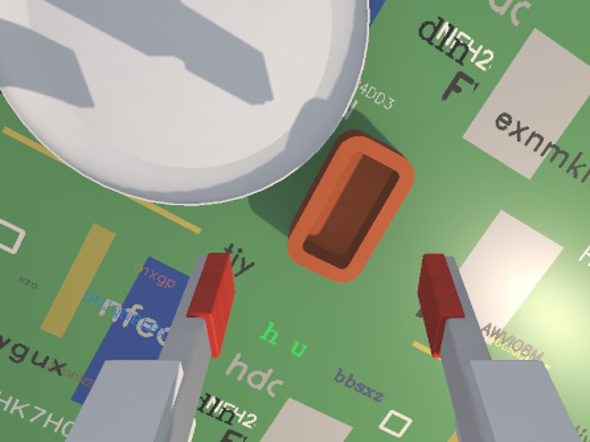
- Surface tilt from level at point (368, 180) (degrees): 0
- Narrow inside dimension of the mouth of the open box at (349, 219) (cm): 2.8
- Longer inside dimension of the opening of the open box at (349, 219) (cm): 6.1
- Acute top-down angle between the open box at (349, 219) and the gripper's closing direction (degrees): 62
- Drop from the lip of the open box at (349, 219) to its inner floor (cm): 1.8
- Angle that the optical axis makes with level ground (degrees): 71
